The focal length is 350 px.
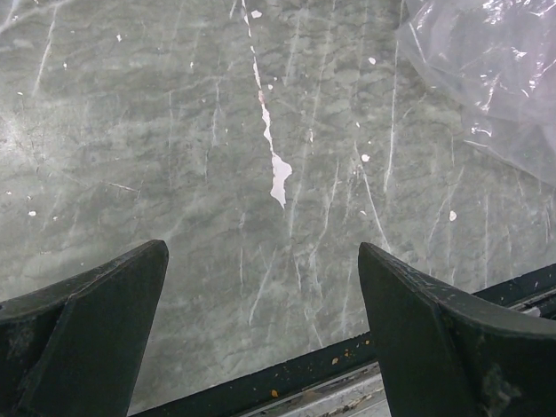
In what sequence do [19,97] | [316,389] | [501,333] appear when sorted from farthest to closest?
[316,389]
[19,97]
[501,333]

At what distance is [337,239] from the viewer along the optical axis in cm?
26.3

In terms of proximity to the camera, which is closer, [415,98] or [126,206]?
[126,206]

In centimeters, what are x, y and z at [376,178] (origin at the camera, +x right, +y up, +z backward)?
(8.2, 2.5, -29.0)

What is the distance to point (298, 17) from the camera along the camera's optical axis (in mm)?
284

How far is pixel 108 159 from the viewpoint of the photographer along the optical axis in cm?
20.5

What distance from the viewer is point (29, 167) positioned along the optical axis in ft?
0.612

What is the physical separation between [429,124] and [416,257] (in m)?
0.129

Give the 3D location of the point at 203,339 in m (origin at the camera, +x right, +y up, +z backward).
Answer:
(-0.045, -0.080, -0.210)

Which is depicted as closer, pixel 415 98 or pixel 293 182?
pixel 293 182

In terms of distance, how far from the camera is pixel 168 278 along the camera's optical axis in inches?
8.17

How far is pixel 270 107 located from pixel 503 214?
26.7 centimetres

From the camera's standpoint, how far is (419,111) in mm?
327

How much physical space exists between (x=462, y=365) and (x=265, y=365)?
6.77 inches

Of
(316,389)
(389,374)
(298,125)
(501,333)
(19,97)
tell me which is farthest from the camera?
(298,125)

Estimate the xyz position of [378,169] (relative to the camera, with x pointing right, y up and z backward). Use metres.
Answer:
(0.085, 0.032, -0.292)

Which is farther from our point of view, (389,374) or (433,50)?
(433,50)

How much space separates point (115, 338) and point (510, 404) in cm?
10.3

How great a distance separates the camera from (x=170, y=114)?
0.738 feet

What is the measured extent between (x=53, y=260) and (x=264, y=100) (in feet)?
0.559

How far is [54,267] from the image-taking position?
0.603ft

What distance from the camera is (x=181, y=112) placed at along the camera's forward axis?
0.228 m

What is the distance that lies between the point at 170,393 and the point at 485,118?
38.8 cm
